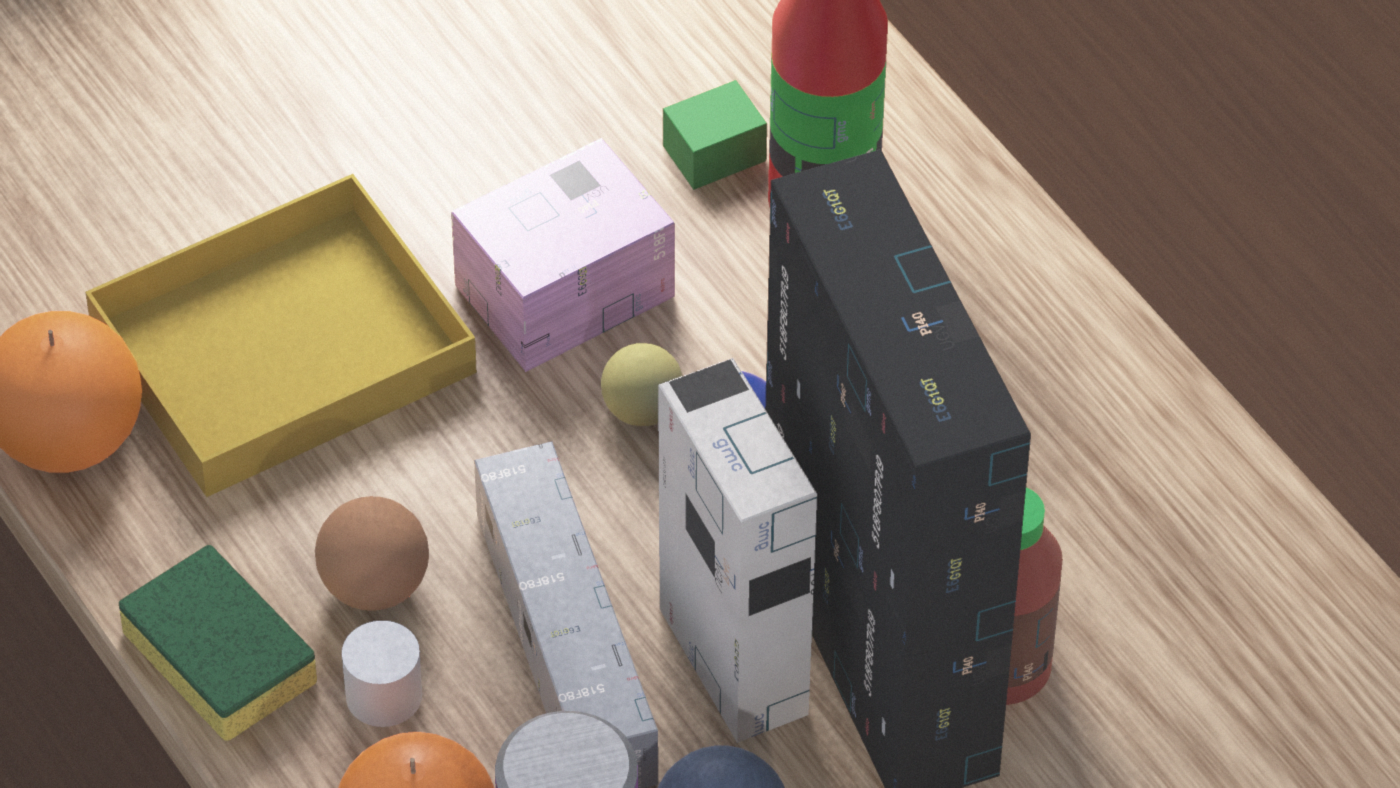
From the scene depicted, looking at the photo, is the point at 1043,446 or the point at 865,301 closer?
the point at 865,301

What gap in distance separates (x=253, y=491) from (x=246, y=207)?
192mm

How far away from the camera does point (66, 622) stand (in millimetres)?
3617

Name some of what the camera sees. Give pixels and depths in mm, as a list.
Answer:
- tray (284, 333): 2577 mm

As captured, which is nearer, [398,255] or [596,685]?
[596,685]

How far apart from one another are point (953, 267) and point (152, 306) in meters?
0.424

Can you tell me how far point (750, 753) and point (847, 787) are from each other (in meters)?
0.075

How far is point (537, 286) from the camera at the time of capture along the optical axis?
8.275 feet

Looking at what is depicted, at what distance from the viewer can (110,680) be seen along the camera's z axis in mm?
3585

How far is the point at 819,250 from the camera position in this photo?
2.260 metres

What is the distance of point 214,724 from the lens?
241.6 cm

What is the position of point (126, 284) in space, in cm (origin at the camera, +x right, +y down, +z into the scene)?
(-30.0, -5.7, 257.1)

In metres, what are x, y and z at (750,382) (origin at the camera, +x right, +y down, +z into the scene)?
(0.026, -0.006, 2.481)

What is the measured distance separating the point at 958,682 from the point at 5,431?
20.10 inches

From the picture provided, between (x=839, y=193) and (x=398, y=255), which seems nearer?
(x=839, y=193)

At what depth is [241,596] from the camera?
2442 millimetres

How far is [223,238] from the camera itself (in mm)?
2588

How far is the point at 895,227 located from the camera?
226.9 cm
